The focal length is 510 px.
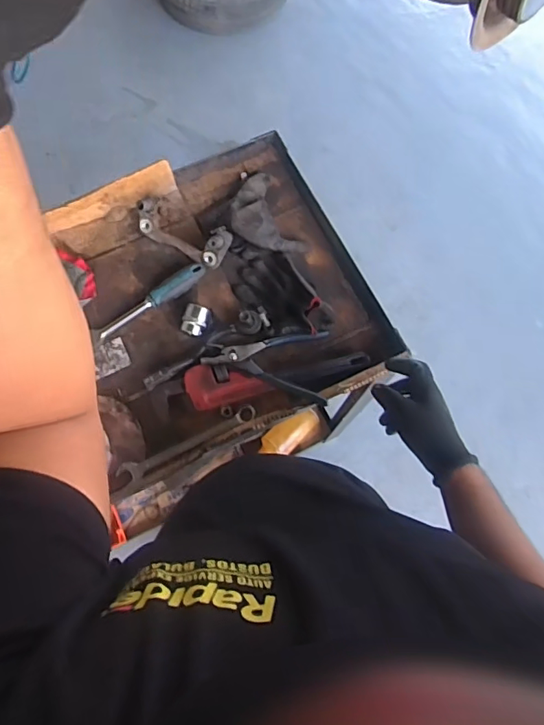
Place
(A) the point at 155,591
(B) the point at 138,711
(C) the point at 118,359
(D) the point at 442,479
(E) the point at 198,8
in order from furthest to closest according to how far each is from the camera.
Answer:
(E) the point at 198,8, (C) the point at 118,359, (D) the point at 442,479, (A) the point at 155,591, (B) the point at 138,711

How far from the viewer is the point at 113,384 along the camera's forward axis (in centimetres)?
79.9

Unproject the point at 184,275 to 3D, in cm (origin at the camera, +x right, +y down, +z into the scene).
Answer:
(-14.1, -14.1, 83.0)

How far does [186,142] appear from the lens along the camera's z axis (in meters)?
2.101

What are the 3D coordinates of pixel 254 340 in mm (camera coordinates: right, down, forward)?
(-29, -37, 836)

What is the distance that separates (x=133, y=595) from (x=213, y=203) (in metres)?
0.742

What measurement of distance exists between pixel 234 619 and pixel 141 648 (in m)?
0.050

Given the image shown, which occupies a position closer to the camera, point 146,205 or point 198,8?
point 146,205

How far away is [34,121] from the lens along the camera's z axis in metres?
1.549

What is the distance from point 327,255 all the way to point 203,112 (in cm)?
153.6

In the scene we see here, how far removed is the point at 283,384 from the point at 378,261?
1237 millimetres

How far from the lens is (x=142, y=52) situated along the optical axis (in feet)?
6.734

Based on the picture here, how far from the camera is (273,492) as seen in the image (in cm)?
44.3

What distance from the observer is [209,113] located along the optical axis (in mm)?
2105

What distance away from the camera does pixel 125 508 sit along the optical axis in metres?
1.515

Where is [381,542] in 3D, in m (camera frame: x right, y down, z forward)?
(0.073, 0.120, 0.340)

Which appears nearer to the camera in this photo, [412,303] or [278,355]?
[278,355]

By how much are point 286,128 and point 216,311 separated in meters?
1.632

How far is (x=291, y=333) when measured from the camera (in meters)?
0.817

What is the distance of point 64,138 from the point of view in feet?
5.375

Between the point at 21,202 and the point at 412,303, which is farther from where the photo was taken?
the point at 412,303

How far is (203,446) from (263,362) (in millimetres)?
166

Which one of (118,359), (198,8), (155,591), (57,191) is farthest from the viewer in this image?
(198,8)
